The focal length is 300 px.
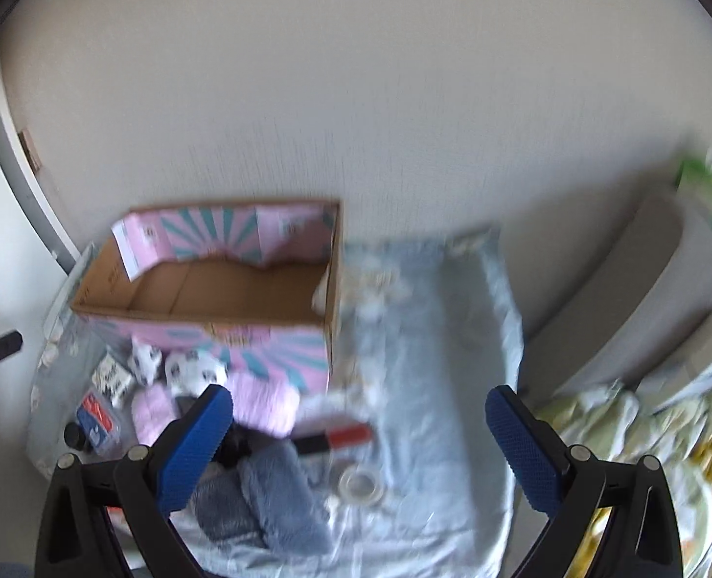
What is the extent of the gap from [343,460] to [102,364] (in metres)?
0.33

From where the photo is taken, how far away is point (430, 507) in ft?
0.74

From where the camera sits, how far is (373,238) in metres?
0.39

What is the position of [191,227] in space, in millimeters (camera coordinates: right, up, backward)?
(-216, 83, -349)

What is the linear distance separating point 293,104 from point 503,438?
0.32 meters

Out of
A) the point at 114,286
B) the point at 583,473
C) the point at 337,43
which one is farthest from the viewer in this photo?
the point at 114,286

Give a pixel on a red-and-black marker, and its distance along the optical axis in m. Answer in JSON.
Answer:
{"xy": [338, 438], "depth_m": 0.259}

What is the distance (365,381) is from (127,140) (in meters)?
0.41

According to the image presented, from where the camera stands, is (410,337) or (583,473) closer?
(583,473)

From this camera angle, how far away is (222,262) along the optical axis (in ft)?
1.28

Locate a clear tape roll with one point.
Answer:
[360,487]

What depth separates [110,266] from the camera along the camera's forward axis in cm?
30.2

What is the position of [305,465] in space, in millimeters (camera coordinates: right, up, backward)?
(-49, -172, -254)

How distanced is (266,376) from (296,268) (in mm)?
155

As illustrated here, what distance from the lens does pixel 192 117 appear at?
25.7cm

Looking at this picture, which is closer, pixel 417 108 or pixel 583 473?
pixel 583 473

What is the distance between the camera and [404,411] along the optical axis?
0.29m

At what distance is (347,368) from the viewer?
31.7 centimetres

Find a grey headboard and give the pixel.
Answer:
(651, 282)

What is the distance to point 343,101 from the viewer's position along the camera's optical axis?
10.22 inches
